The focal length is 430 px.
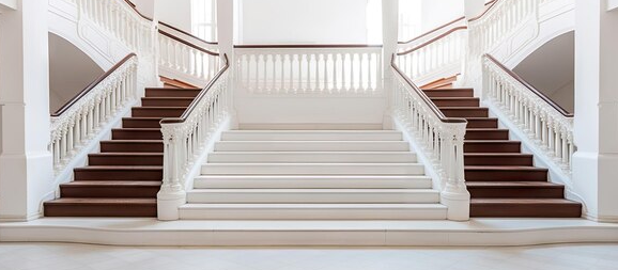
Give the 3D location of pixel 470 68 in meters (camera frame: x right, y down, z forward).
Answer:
(2.99, -1.23, 7.98)

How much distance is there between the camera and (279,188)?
557 centimetres

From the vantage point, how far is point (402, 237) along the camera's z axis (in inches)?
179

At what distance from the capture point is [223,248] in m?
4.44

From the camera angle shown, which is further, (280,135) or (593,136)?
(280,135)

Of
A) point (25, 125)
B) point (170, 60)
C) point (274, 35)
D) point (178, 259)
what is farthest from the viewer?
point (274, 35)

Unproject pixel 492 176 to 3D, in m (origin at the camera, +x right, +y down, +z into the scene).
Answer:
(2.45, 0.56, 5.78)

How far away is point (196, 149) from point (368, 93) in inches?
135

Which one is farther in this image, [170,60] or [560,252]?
[170,60]

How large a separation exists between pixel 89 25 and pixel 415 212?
18.8 feet

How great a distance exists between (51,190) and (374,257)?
4.03 metres

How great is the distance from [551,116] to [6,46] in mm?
6678

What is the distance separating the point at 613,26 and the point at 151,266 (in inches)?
216

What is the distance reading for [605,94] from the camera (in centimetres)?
485

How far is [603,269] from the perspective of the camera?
379cm

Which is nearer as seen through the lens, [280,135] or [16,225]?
[16,225]

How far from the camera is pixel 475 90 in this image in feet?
25.4

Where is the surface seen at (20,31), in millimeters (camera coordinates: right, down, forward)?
(-3222, -1160, 4789)

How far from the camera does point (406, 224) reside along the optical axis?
474 centimetres

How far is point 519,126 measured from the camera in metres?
6.41

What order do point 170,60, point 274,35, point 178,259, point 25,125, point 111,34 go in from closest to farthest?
point 178,259
point 25,125
point 111,34
point 170,60
point 274,35

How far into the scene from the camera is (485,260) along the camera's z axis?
4020 mm

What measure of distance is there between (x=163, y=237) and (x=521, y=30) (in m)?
6.37
